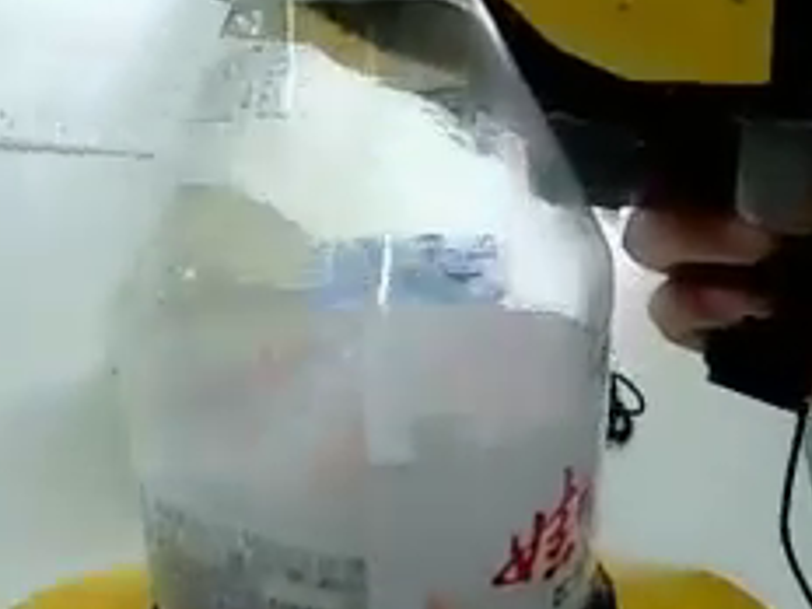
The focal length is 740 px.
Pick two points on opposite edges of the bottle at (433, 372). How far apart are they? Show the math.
Physical size ≈ 5.3 cm
Edge pixels: (124, 352), (603, 384)
Size in pixels = sqrt((603 - 124)^2 + (384 - 352)^2) = 480 px
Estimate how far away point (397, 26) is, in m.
0.075
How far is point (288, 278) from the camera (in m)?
0.070
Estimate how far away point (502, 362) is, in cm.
7.0
